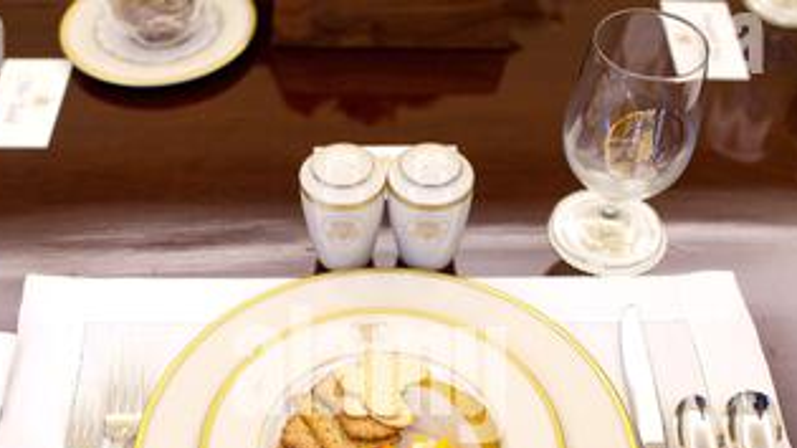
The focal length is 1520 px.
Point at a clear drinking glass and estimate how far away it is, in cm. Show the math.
Pixel: (628, 137)
Endpoints: (598, 274), (659, 11)
Size in pixels = sqrt((659 - 598)^2 + (274 - 11)^2) = 270 px
Real size ≈ 18.4 cm
Distance = focal length * real size / size in pixels = 1520 * 18.4 / 270 = 103.6 cm
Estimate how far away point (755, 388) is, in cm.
95.5
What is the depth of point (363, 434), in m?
0.90
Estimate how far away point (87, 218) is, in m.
1.07
